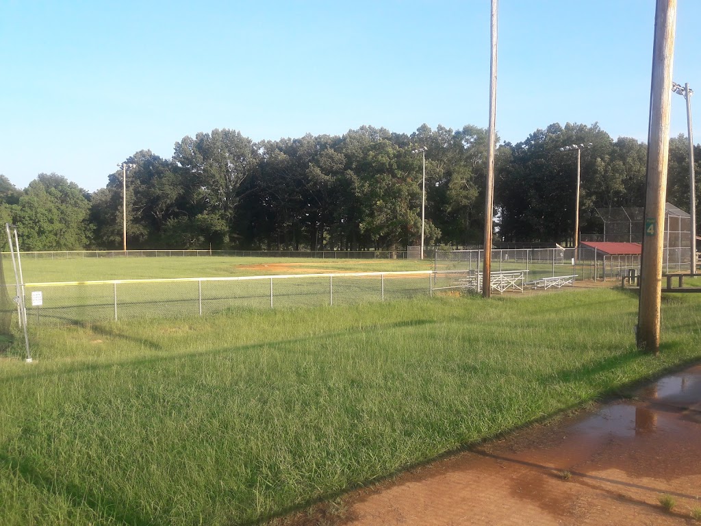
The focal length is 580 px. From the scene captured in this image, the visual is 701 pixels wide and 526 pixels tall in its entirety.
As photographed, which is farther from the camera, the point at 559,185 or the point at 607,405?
the point at 559,185

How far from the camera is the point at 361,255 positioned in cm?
6694

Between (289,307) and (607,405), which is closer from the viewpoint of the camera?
(607,405)

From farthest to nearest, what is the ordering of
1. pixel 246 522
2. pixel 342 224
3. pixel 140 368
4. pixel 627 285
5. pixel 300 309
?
1. pixel 342 224
2. pixel 627 285
3. pixel 300 309
4. pixel 140 368
5. pixel 246 522

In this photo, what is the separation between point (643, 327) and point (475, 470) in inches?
256

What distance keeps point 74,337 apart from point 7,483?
953 cm

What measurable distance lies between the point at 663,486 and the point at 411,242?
226ft

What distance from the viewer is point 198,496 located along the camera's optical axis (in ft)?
13.7

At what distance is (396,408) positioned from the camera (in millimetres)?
6281

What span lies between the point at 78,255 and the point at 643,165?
219ft

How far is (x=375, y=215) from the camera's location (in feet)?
232

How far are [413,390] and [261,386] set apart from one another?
6.35 feet

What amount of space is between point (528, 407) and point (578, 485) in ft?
6.09

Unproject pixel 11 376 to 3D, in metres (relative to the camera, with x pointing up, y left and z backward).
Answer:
(-1.65, 4.92, -8.39)

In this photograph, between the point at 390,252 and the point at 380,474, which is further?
the point at 390,252

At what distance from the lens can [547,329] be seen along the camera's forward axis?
12.3 m

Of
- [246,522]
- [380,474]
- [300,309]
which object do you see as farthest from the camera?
[300,309]

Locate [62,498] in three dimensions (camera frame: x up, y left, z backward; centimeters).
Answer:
(-168, 205, -412)

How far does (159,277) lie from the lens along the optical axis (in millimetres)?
34625

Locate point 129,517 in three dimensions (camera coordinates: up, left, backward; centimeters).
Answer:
(-174, 151, -395)

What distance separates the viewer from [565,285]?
27.5 meters

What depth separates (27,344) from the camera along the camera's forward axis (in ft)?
34.3

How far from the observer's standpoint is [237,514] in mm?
4023
